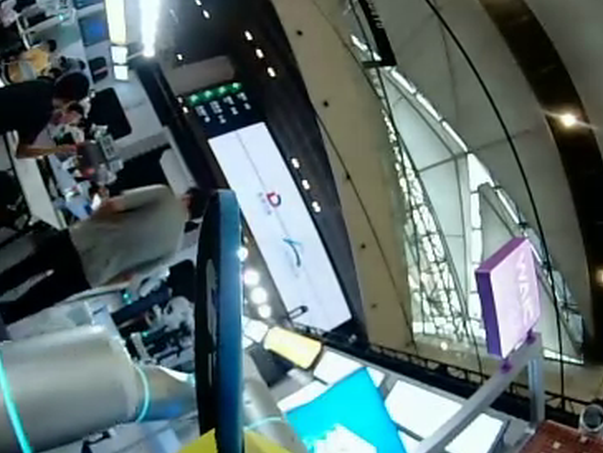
Distance between pixel (433, 343) and pixel (468, 354) please
Answer in m. Round it. Use a full sentence.
Going straight from pixel (433, 343) to pixel (468, 354) covers 1.0 m.
Which of the two, pixel (468, 354) or pixel (194, 37), is further from the camera? Use a full sentence.
Of pixel (468, 354) and pixel (194, 37), the camera is farther from pixel (194, 37).
Give the depth of pixel (52, 81) relative to the camera. Answer in m. Round it. Use a full sentence.
In this image, the depth of pixel (52, 81) is roughly 1.5 m.
How far is pixel (413, 214) to pixel (336, 399) (m)? Round it. Use a full sentence.
distance from pixel (413, 214) to pixel (336, 399) is roughly 5.8 m
